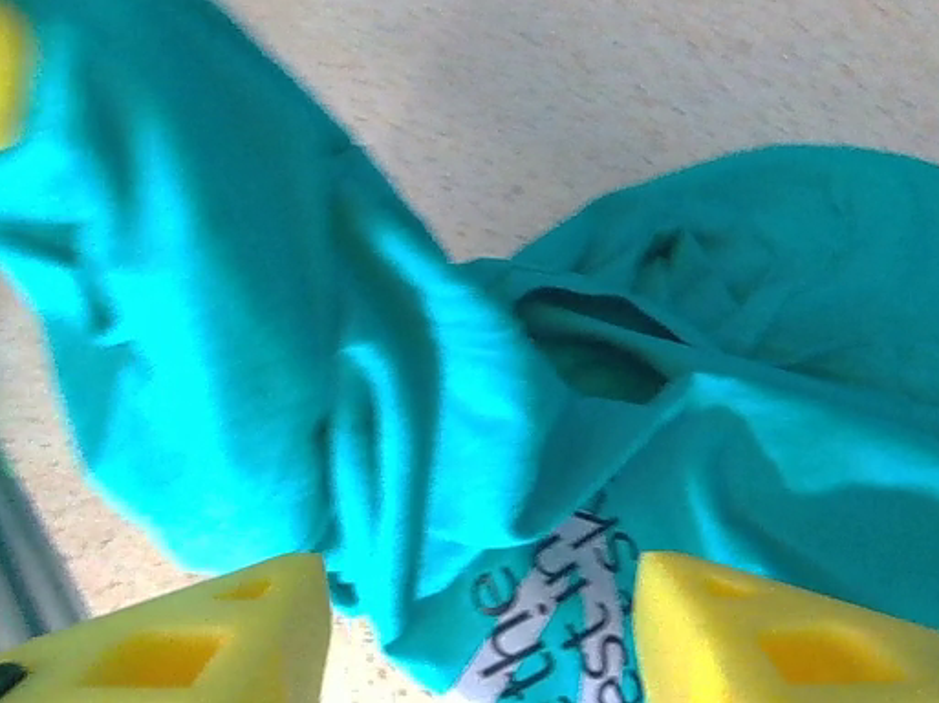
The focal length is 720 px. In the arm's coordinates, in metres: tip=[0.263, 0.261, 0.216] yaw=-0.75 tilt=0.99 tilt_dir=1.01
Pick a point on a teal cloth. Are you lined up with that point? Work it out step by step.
Teal cloth: pixel (804, 378)
Going straight down, the gripper lands at: (604, 655)
Offset right in the image ≈ 0.072 m
Offset up in the image ≈ 0.085 m
Image right, in the arm's axes = (cos(yaw), sin(yaw)) = (cos(-0.75), sin(-0.75)) = (0.732, -0.682)
Image up, in the arm's axes = (-sin(yaw), cos(yaw)) = (0.682, 0.732)
Move = offset right × image right + offset up × image up = 0.072 × (0.732, -0.682) + 0.085 × (0.682, 0.732) = (0.111, 0.013) m
Goal = tip + move = (0.263, 0.261) + (0.111, 0.013) = (0.374, 0.274) m
Distance to move = √(0.111² + 0.013²) = 0.112 m
Lined up (within 0.02 m)? 0.112 ≥ 0.02, so no
